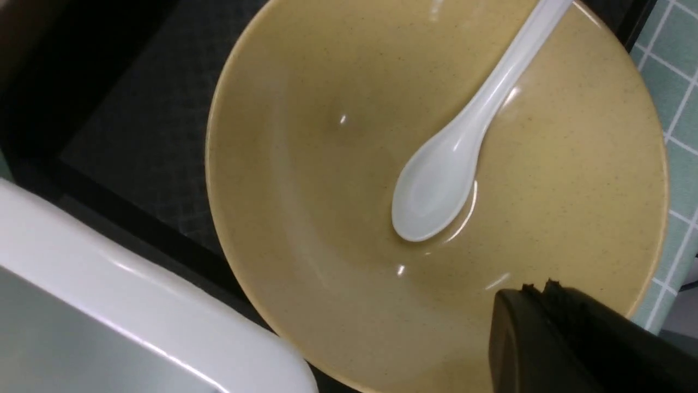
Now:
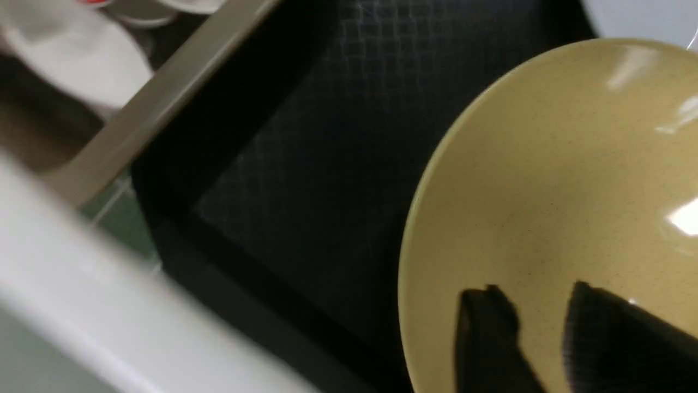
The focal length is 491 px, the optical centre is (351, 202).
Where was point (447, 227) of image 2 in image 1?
[273, 130]
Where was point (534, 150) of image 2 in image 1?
[358, 63]
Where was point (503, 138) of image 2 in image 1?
[318, 48]
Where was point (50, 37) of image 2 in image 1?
out of view
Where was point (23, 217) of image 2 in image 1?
out of view
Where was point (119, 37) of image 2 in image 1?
out of view
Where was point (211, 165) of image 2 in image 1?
[81, 118]
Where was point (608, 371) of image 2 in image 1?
on the gripper
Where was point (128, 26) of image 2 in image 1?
out of view
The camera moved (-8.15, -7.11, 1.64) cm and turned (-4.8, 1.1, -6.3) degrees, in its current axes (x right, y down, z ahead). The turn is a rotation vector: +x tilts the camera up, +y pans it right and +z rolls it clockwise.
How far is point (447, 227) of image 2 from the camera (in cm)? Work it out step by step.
Same point in image 1: (273, 130)
Lens distortion: small
Without the rotation = (273, 130) rotated by (4.8, -1.1, 6.3) degrees = (273, 78)
Disparity in x = 273 - 447 = -174 px
Pixels from centre = 273 - 351 = -78 px
Depth = (focal length * move right - pixels from centre * move ahead) / disparity = (491 * (-8.15) - (-78) * 1.64) / (-174) = (-4001.65 - (-127.92)) / (-174) = -3873.73 / (-174) = 22.3 cm
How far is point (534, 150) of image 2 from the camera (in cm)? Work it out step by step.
Same point in image 1: (358, 63)
Lens distortion: small
Without the rotation = (358, 63) rotated by (4.8, -1.1, 6.3) degrees = (367, 19)
Disparity in x = 367 - 534 = -167 px
Pixels from centre = 367 - 351 = 16 px
Depth = (focal length * move right - pixels from centre * move ahead) / disparity = (491 * (-8.15) - 16 * 1.64) / (-167) = (-4001.65 - 26.24) / (-167) = -4027.89 / (-167) = 24.1 cm
